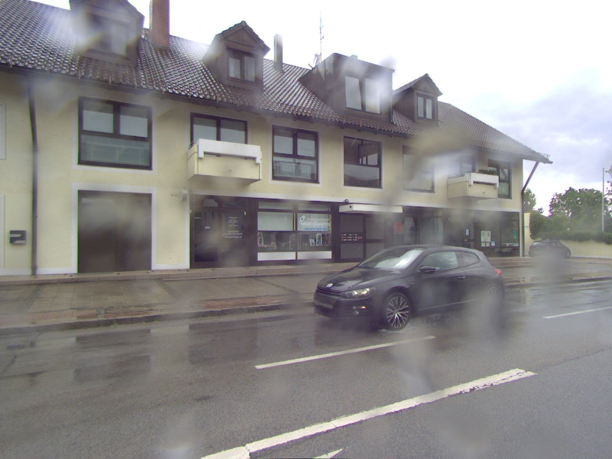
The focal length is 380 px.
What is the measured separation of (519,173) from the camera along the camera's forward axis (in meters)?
23.4

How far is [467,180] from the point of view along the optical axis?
19035mm

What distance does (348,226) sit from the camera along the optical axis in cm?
1707

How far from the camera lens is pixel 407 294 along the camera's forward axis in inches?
252

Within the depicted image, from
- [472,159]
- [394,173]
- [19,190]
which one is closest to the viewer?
[19,190]

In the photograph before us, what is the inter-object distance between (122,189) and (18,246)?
3358 mm

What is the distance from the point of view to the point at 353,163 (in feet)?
67.2

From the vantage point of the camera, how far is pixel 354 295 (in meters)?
6.91

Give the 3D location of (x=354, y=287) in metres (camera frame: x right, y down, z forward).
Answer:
(0.89, 1.03, 6.95)

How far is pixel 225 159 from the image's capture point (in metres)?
13.2

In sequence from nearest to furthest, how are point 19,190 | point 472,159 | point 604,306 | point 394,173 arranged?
point 604,306 < point 19,190 < point 394,173 < point 472,159

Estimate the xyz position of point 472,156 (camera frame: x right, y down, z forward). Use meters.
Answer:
(9.48, -3.98, 21.35)

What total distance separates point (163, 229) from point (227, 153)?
3.42 metres

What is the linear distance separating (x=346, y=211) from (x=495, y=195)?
10.8 meters

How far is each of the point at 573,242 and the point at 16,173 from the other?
1468 inches

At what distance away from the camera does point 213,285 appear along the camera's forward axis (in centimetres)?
1074

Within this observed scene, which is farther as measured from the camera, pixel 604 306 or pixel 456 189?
pixel 456 189

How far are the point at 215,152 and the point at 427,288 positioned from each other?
9129mm

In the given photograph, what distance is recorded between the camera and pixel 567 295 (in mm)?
9547

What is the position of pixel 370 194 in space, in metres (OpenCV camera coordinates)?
(3.05, -1.58, 17.74)

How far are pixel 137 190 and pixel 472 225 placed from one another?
17482 millimetres

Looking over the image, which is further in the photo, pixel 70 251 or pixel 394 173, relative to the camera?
pixel 394 173
